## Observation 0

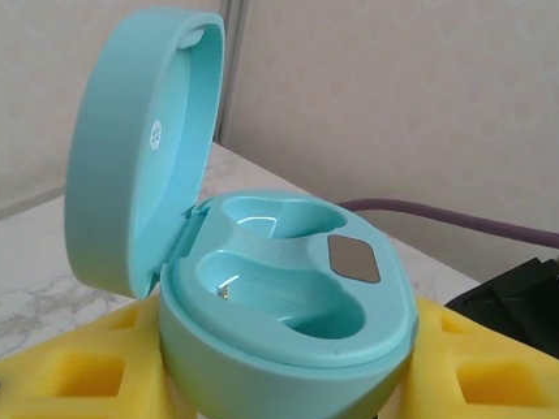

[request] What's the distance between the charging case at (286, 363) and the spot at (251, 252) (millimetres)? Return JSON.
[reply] {"answer_mm": 25}
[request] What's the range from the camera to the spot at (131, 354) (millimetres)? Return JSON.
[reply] {"answer_mm": 69}
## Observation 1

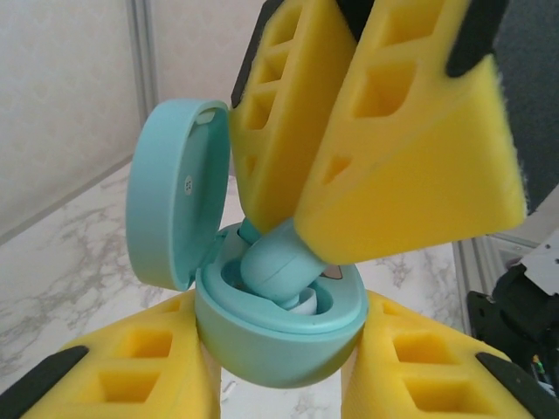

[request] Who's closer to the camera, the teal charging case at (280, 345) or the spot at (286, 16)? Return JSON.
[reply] {"answer": "teal charging case at (280, 345)"}
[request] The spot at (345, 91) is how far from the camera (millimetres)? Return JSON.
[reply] {"answer_mm": 61}
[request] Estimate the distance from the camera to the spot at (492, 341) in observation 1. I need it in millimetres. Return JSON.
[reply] {"answer_mm": 461}
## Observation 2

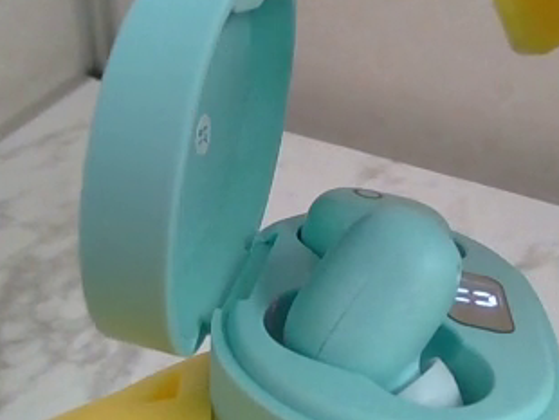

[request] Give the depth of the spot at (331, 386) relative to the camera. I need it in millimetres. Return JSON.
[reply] {"answer_mm": 64}
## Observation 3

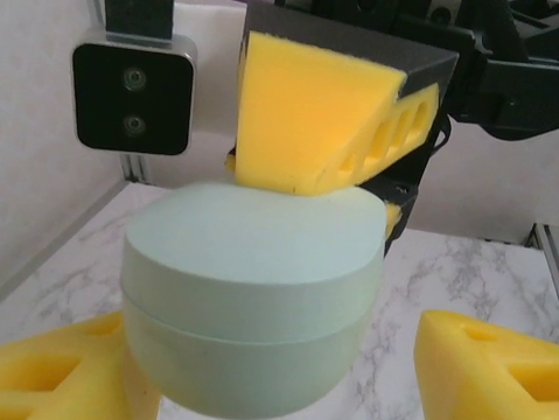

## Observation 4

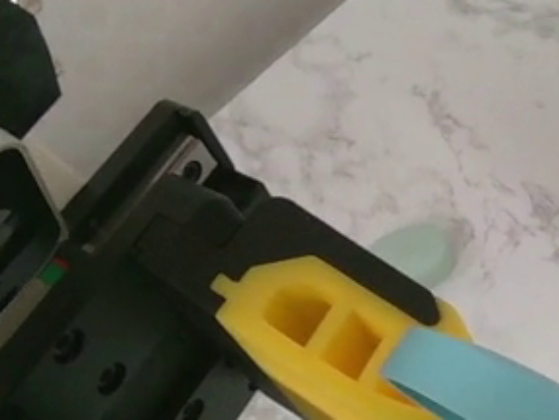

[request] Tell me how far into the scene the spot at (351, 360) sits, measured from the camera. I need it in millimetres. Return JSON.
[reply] {"answer_mm": 123}
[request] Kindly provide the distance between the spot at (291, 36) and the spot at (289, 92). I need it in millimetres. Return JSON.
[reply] {"answer_mm": 130}
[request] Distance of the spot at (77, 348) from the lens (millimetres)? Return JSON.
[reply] {"answer_mm": 142}
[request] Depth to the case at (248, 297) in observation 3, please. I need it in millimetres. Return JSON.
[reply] {"answer_mm": 57}
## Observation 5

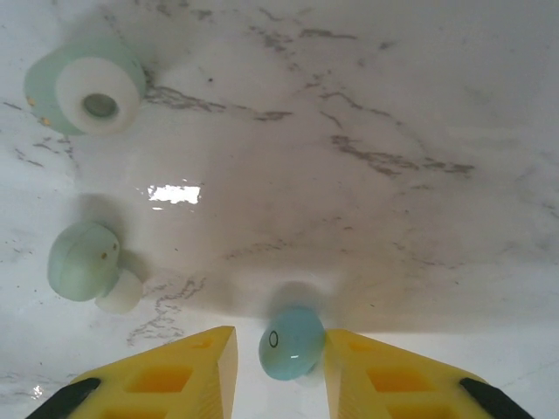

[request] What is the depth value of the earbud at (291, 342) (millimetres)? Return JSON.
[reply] {"answer_mm": 91}
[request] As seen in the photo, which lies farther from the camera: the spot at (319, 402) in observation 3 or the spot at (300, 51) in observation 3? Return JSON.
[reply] {"answer": "spot at (319, 402) in observation 3"}
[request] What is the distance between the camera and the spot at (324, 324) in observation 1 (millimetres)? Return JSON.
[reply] {"answer_mm": 62}
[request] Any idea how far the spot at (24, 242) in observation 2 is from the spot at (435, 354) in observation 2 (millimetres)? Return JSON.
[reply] {"answer_mm": 586}
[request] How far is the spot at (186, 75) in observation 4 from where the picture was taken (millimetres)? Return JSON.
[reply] {"answer_mm": 767}
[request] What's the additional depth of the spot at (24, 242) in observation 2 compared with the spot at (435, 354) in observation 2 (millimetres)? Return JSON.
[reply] {"answer_mm": 541}
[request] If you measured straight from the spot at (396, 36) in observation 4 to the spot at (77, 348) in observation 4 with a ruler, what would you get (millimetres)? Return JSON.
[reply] {"answer_mm": 566}
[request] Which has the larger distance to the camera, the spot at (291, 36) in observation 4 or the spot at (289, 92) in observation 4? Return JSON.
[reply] {"answer": "spot at (291, 36) in observation 4"}
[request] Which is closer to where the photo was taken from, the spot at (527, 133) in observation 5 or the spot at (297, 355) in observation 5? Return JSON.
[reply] {"answer": "spot at (527, 133) in observation 5"}
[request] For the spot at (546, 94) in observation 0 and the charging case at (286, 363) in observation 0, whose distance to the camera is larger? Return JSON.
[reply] {"answer": "spot at (546, 94) in observation 0"}
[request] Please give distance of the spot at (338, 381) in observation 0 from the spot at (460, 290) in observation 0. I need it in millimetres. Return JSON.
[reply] {"answer_mm": 678}
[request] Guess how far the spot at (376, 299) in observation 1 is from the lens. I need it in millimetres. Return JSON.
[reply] {"answer_mm": 79}
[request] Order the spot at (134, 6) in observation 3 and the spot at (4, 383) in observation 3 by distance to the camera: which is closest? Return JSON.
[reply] {"answer": "spot at (4, 383) in observation 3"}
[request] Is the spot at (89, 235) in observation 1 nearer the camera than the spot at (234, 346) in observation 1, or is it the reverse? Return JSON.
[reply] {"answer": "spot at (234, 346) in observation 1"}
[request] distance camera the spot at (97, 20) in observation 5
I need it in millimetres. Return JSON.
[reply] {"answer_mm": 64}
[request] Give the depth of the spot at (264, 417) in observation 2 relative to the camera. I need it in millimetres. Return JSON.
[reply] {"answer_mm": 64}
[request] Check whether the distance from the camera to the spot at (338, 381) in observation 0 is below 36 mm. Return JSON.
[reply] {"answer": false}
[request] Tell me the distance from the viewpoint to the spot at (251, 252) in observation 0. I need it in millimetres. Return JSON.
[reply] {"answer_mm": 84}
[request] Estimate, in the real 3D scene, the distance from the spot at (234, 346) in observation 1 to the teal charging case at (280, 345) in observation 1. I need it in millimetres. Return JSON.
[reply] {"answer_mm": 9}
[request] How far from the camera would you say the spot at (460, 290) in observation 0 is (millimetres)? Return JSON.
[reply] {"answer_mm": 691}
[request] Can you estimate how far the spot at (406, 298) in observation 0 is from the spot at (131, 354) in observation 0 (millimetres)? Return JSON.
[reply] {"answer_mm": 41}
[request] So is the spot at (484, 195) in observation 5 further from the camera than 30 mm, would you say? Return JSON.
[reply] {"answer": true}
